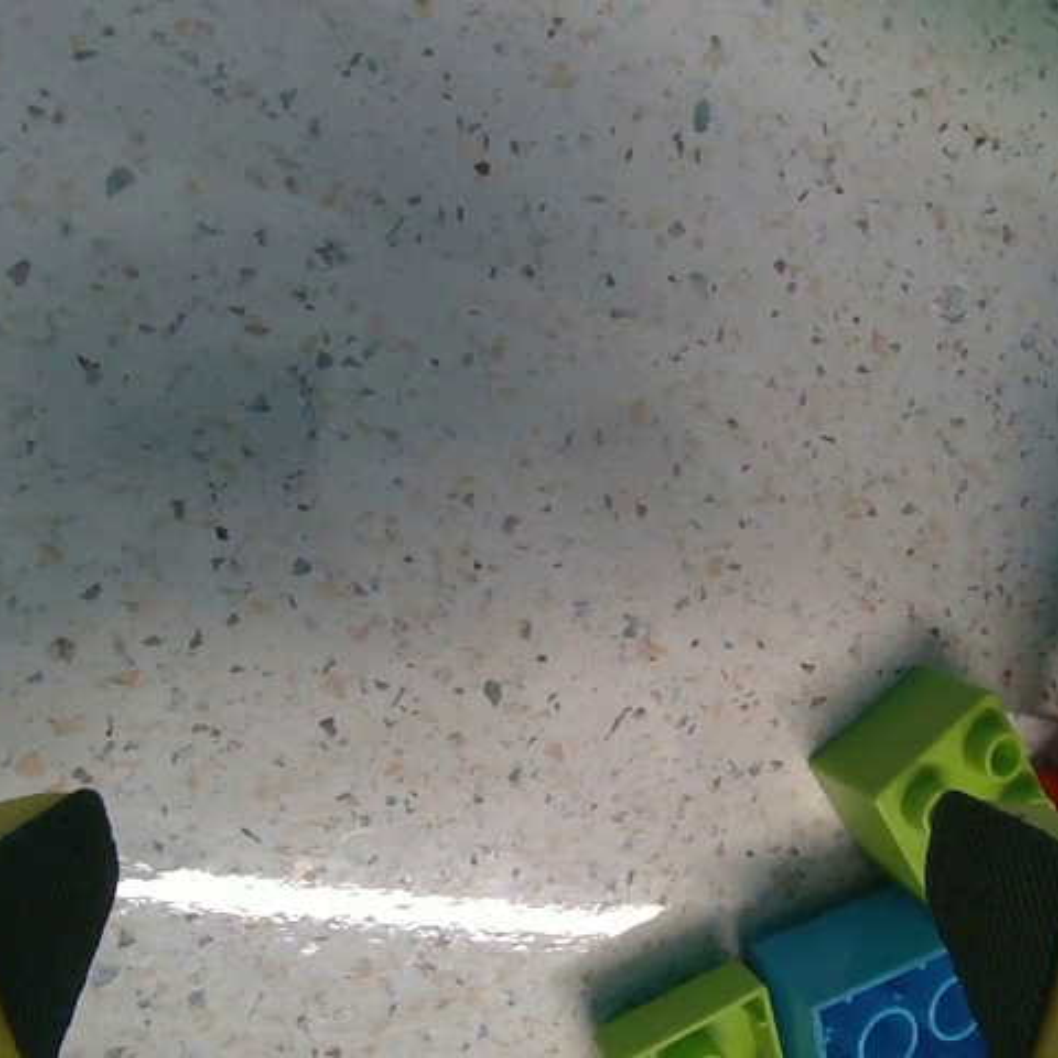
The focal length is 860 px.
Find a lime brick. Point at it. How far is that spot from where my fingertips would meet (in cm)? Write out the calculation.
Where the fingertips would meet: pixel (520, 843), depth ≈ 9.3 cm
Lime brick: pixel (929, 772), depth ≈ 15.4 cm
Ahead = object depth − fingertip depth = 15.4 − 9.3 = 6.1 cm
Right of the fingertips ≈ 7.5 cm
Down from the fingertips ≈ 1.0 cm
Total distance = √(ahead² + right² + down²) = √(6.1² + 7.5² + 1.0²) = 9.7 cm
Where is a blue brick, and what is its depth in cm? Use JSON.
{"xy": [873, 992], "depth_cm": 15.4}
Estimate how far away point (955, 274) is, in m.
0.17
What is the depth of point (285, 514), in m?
0.13
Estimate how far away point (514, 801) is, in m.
0.15
